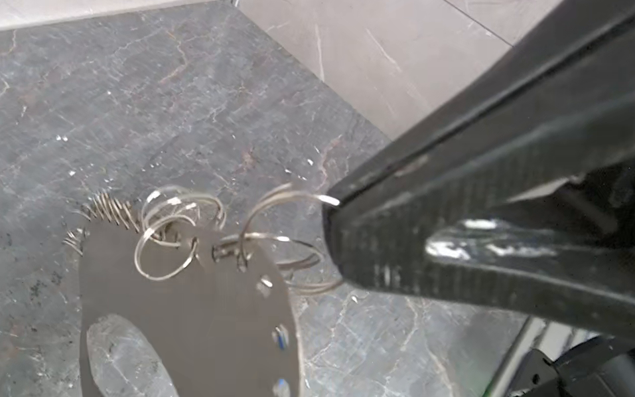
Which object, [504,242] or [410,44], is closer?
[504,242]

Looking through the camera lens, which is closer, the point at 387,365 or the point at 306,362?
the point at 306,362

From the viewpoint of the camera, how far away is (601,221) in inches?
4.16

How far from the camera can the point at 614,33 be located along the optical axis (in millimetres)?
79

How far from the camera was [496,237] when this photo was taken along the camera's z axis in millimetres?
90

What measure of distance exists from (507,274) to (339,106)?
0.711 metres

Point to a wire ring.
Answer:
(273, 200)

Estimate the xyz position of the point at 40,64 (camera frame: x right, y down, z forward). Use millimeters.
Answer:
(-365, -167, 529)

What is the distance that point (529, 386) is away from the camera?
21.03 inches

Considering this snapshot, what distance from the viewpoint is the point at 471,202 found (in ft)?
0.248

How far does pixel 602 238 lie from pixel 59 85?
1.932 feet

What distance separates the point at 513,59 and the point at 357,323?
43.7cm

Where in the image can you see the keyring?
[198, 344]

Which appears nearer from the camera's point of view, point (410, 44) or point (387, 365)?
point (387, 365)

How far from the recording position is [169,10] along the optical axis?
0.755 meters

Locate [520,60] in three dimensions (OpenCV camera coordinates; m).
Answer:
(0.031, -0.020, 0.082)

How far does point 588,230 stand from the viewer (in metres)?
0.104

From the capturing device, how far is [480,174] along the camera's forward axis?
73 mm

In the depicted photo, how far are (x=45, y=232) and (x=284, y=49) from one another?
0.563 meters
